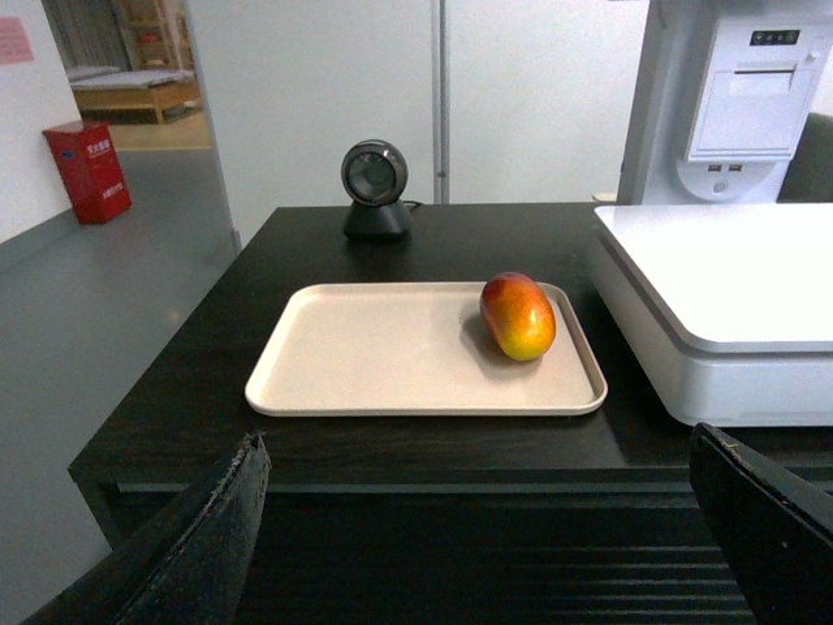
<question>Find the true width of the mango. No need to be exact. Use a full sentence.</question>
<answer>In reality, the mango is 0.06 meters wide.</answer>
